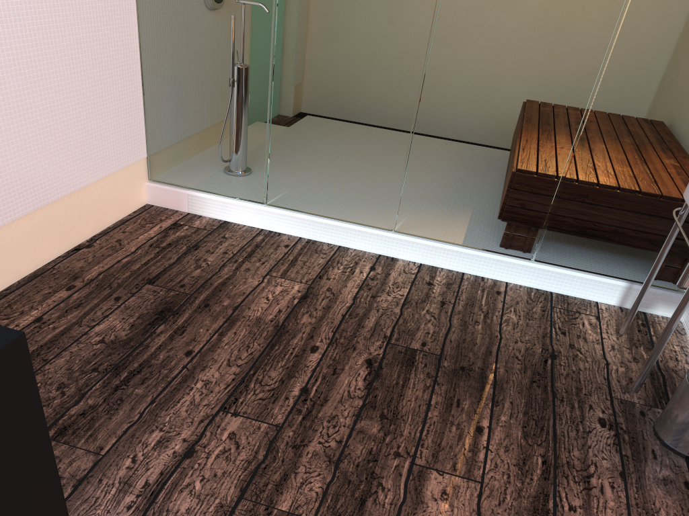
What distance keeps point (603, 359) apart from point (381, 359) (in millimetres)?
924

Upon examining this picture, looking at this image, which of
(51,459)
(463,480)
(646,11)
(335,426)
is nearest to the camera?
(51,459)

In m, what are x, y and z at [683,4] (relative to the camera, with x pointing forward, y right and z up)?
(2.17, 1.23, 1.01)

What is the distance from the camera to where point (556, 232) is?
2.72 meters

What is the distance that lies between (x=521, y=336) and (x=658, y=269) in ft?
1.91

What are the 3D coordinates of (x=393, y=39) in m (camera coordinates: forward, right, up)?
(2.51, 0.21, 1.02)

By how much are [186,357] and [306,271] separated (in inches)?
31.8

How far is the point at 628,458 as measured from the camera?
1.95 metres

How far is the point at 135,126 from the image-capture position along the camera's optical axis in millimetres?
2967

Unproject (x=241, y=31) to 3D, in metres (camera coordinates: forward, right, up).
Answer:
(2.67, -0.46, 1.12)

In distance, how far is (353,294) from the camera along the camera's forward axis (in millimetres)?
2644

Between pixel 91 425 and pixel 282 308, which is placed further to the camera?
pixel 282 308

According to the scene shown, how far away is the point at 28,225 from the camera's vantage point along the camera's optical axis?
7.97 feet

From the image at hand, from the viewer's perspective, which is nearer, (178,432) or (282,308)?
(178,432)

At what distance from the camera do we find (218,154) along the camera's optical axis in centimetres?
300

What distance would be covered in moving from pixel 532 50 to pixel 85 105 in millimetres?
1886

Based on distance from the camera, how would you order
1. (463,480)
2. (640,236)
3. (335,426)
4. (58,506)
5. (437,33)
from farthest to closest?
(640,236) > (437,33) > (335,426) > (463,480) > (58,506)

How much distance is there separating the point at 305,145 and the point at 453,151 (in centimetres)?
70

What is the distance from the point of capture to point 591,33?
7.53 feet

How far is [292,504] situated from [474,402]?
77 centimetres

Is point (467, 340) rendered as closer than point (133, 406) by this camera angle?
No

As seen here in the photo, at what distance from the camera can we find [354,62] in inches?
102

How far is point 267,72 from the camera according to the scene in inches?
107
